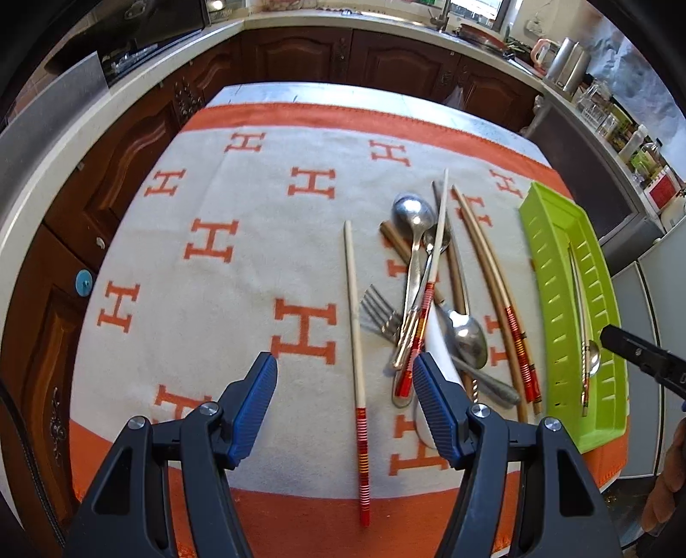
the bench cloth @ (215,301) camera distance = 0.186 meters
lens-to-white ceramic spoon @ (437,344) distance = 0.179 meters
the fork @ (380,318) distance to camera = 0.195 meters
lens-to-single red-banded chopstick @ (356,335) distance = 0.186 meters
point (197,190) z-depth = 0.230 meters
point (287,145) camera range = 0.270 meters
